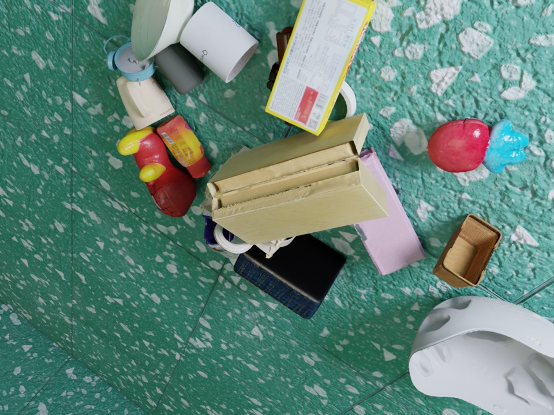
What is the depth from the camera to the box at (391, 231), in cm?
93.6
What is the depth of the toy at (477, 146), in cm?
74.8
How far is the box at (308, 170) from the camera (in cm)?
83.1
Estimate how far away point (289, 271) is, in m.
1.04
